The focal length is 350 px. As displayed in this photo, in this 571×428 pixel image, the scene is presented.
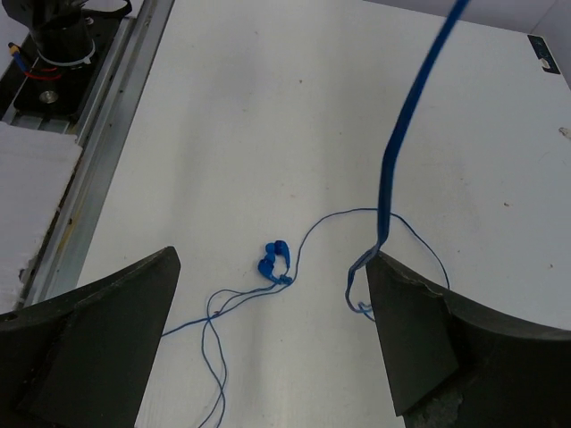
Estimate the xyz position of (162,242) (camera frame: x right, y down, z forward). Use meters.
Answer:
(-0.126, 0.029, 0.357)

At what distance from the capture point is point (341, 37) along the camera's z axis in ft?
1.911

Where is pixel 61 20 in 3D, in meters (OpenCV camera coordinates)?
(-0.249, -0.215, 0.388)

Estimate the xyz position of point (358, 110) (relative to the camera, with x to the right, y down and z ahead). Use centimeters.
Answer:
(10.5, -14.9, 50.3)

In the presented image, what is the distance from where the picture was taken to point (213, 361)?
1.019 feet

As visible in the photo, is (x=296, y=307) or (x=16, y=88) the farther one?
(x=16, y=88)

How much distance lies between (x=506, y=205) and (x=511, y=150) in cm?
11.0

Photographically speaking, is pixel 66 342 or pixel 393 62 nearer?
pixel 66 342

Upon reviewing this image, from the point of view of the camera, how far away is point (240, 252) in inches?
14.44

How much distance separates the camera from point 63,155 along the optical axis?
15.27 inches

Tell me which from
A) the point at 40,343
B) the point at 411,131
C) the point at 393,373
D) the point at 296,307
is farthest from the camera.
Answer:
the point at 411,131

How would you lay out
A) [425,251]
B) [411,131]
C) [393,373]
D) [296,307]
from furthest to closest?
1. [411,131]
2. [425,251]
3. [296,307]
4. [393,373]

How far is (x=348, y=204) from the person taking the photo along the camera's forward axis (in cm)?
42.0

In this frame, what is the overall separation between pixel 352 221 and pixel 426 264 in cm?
9.7

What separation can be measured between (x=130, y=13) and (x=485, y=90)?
57.5 centimetres

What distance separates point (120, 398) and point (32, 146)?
395mm

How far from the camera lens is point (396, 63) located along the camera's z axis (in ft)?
1.877

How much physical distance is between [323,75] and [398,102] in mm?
120

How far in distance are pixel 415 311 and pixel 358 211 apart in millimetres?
328

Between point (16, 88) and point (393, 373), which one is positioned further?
point (16, 88)

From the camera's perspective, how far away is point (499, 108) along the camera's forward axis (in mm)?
562

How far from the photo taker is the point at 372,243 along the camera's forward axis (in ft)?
1.310

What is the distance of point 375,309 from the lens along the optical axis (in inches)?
5.41
